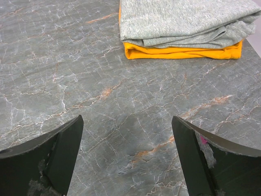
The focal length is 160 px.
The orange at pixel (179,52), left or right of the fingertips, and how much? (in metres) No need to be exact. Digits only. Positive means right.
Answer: 0.08
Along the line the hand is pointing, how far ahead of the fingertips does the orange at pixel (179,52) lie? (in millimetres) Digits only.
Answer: 145
